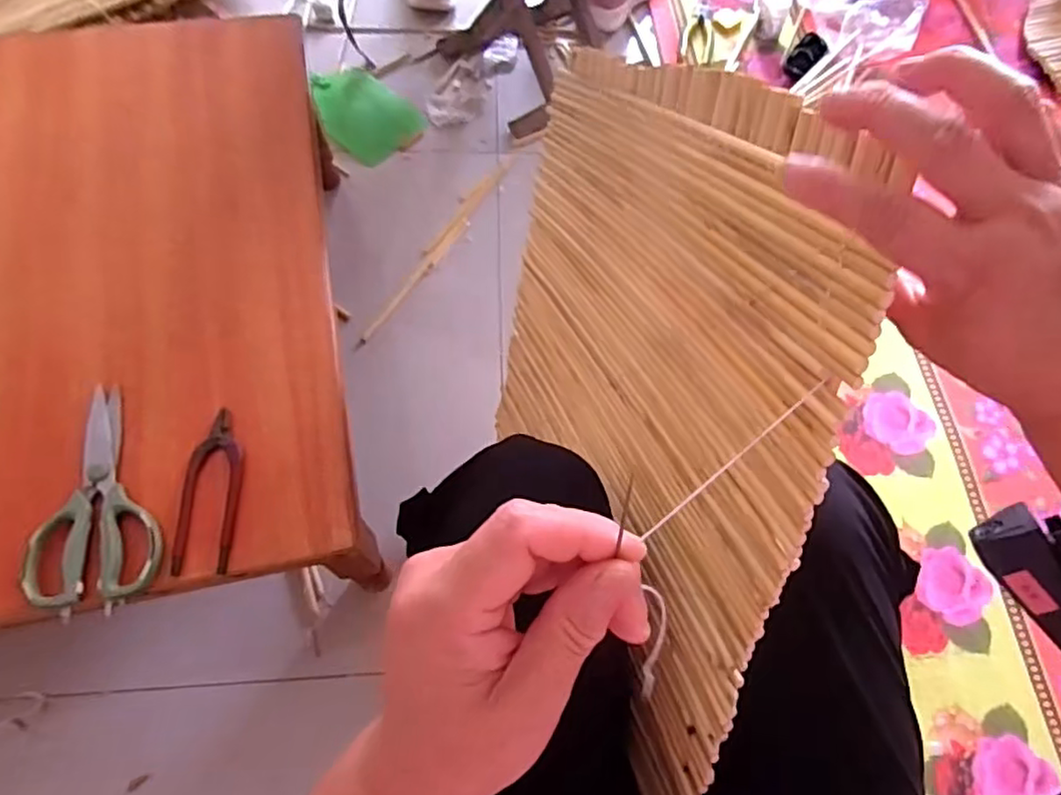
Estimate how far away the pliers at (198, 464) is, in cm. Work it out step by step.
Edges: (225, 408), (173, 578)
Real size parallel to the image plane ≈ 16.3 cm
Size in pixels = √((225 − 173)² + (578 − 408)²) = 178 px
Focal length ≈ 660 px
Distance from the camera = focal length × real size / size in pixels = 660 × 16.3 / 178 = 60.4 cm
